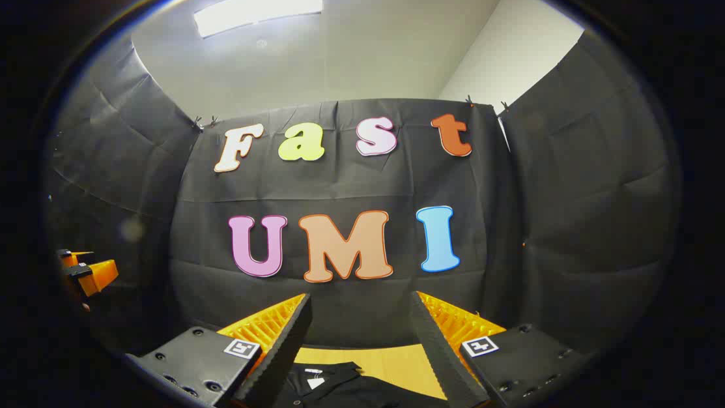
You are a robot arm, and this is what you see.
The real-world distance between the spot at pixel column 390, row 246 and the spot at pixel column 321, row 283 is approximately 233 millimeters.
The range from the camera to the spot at pixel column 434, row 212 is 628 millimeters.
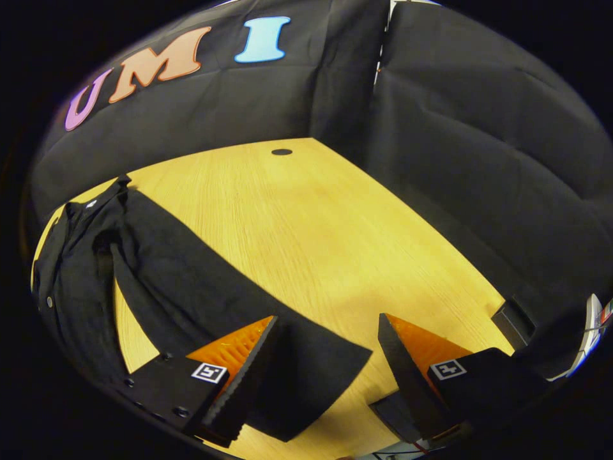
The real-world distance between the spot at pixel column 374, row 320 and the spot at pixel column 185, row 186 is approximately 419 millimeters.
The range from the camera to the spot at pixel column 374, row 320 is 165 millimeters.
